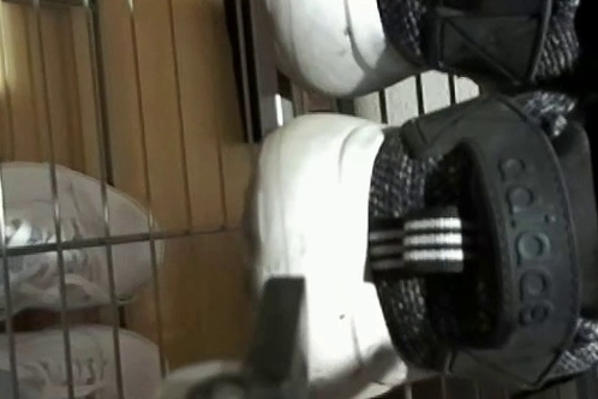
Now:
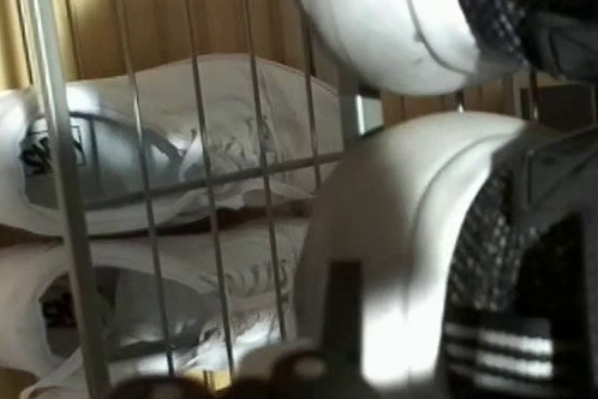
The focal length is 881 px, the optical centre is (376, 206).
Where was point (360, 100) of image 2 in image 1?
[280, 100]
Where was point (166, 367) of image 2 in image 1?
out of view
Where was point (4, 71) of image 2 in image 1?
out of view
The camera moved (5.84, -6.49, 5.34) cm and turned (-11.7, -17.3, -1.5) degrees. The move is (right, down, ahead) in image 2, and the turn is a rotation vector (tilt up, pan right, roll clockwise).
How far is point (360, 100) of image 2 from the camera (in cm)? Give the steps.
Match in image 1: (280, 100)
Lens distortion: small
Without the rotation = (280, 100) rotated by (11.7, 17.3, 1.5) degrees = (557, -93)
Disparity in x = 557 - 360 = 197 px
Pixels from centre = 557 - 376 = 181 px
Depth = (focal length · move right - pixels from centre · move ahead) / disparity = (881 · 5.84 - 181 · 5.34) / 197 = (5145.04 - 966.54) / 197 = 4178.5 / 197 = 21.2 cm
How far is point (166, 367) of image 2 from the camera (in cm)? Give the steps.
Match in image 1: out of view, so can't triangulate
Estimated depth ≈ 53.6 cm
